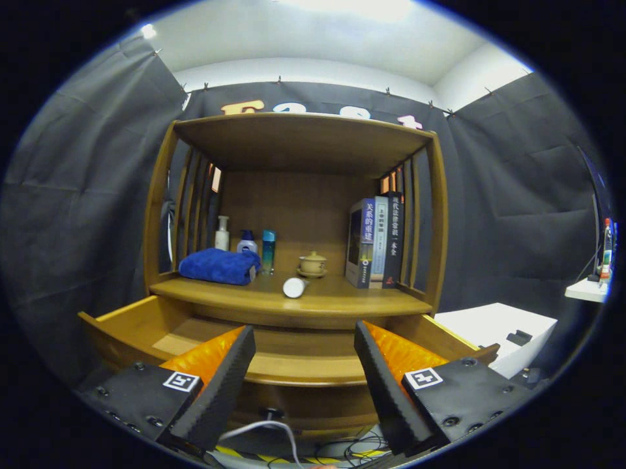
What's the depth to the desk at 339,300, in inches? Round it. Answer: About 16 in from the camera.
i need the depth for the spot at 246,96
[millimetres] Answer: Around 1232 mm.
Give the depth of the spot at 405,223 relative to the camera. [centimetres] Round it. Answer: That's 50 cm.
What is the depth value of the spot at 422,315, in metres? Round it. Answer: 0.34 m or so.
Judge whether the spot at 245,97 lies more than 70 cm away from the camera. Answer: Yep
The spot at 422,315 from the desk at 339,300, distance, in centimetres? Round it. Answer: That's roughly 17 cm.
